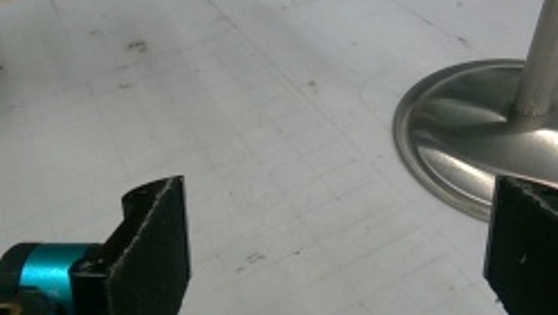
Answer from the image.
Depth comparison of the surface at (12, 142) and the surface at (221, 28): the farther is the surface at (221, 28).
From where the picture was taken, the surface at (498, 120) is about 27.8 cm away.
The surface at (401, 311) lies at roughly 21.0 cm from the camera.
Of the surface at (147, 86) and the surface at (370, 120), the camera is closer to the surface at (370, 120).
